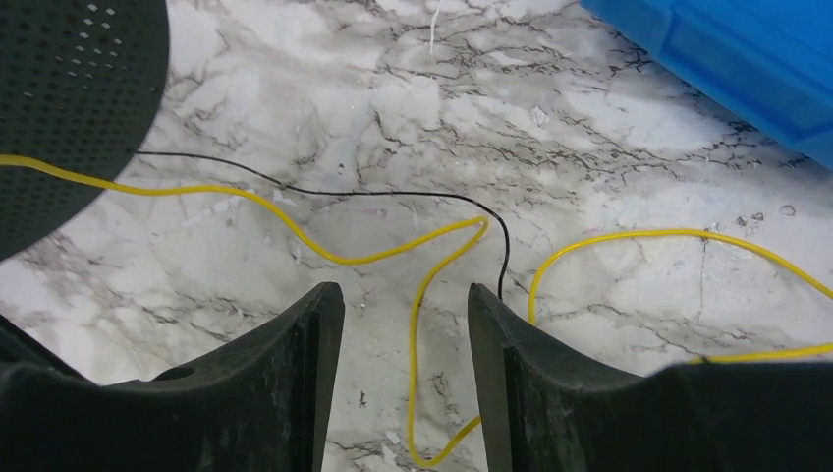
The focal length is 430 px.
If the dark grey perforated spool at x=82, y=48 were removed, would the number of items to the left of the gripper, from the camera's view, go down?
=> Yes
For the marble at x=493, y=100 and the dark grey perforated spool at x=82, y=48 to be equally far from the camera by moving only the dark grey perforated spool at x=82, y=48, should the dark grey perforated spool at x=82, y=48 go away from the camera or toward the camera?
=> Away from the camera
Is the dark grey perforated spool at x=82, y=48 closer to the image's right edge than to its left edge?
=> No
